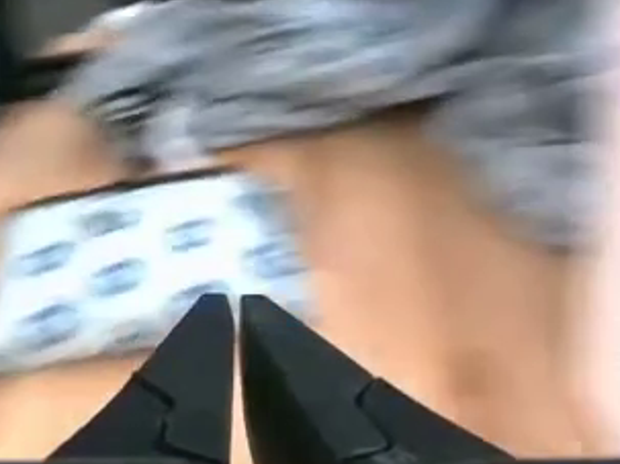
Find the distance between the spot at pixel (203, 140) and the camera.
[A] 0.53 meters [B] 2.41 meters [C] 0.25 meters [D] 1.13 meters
[A] 0.53 meters
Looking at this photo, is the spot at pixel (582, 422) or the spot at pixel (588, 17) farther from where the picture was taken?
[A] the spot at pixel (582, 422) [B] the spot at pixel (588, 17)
[B] the spot at pixel (588, 17)
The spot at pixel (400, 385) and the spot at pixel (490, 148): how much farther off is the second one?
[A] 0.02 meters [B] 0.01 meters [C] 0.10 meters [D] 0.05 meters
[C] 0.10 meters
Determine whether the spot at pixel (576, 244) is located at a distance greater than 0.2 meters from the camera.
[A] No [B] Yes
[B] Yes
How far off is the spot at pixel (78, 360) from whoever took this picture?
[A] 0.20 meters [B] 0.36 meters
[B] 0.36 meters
